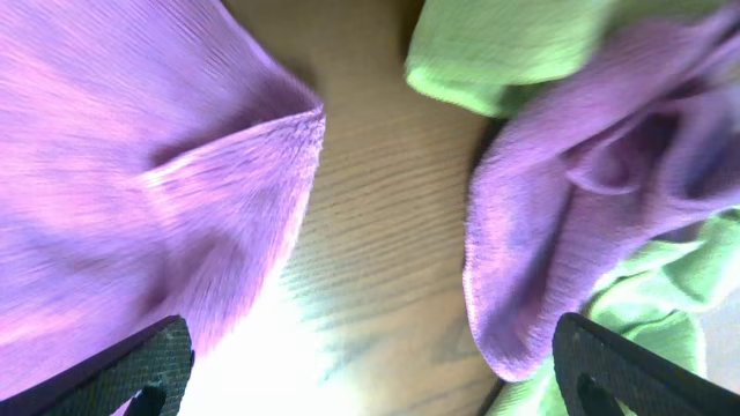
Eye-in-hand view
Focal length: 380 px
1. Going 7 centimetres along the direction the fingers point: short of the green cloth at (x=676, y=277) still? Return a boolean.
True
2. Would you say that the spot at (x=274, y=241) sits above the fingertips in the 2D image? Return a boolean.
True.
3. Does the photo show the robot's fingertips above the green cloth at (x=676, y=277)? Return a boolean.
False.
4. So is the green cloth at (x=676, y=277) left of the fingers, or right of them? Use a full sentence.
To bring the tool in line with the green cloth at (x=676, y=277), nudge it right.
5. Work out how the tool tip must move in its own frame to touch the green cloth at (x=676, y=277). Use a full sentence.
The fingertips will meet the green cloth at (x=676, y=277) after a gripper-frame move of 19.7 centimetres right, 6.9 centimetres down and 12.7 centimetres forward.
